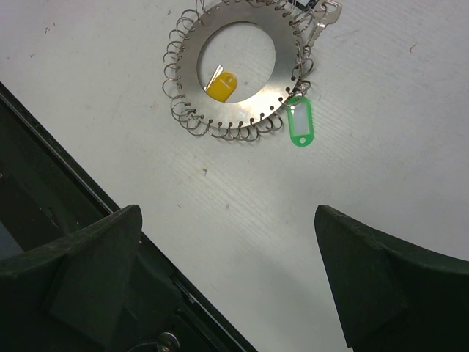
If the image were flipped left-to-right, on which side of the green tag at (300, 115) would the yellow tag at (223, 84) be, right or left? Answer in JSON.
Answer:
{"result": "right"}
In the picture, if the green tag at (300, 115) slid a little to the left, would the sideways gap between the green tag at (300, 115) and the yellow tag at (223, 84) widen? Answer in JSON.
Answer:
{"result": "no"}
